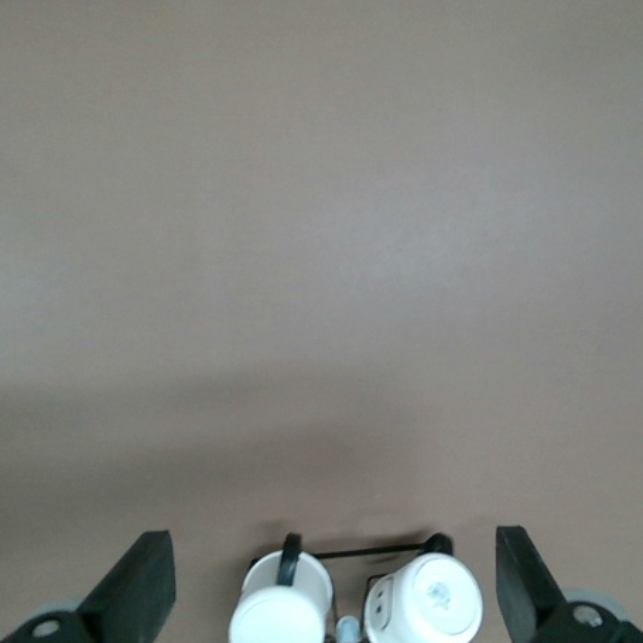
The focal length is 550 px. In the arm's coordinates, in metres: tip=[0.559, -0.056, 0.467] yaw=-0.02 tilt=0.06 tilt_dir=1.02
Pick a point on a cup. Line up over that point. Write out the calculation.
Cup: pixel (276, 633)
Going straight down, the gripper lands at: (347, 363)
Gap right in the picture ≈ -0.069 m
Gap up in the picture ≈ -0.233 m
Picture right, in the arm's axes = (cos(yaw), sin(yaw)) = (cos(-0.02), sin(-0.02)) = (1.000, -0.020)
Picture up, in the arm's axes = (-sin(yaw), cos(yaw)) = (0.020, 1.000)
Move = gap right · picture right + gap up · picture up = -0.069 · (1.000, -0.020) + (-0.233) · (0.020, 1.000) = (-0.074, -0.232) m
New position = tip + move = (0.559, -0.056) + (-0.074, -0.232) = (0.485, -0.288) m
Length of the move = √((-0.074)² + (-0.232)²) = 0.244 m
Lined up already (within 0.02 m)? 0.244 ≥ 0.02, so no
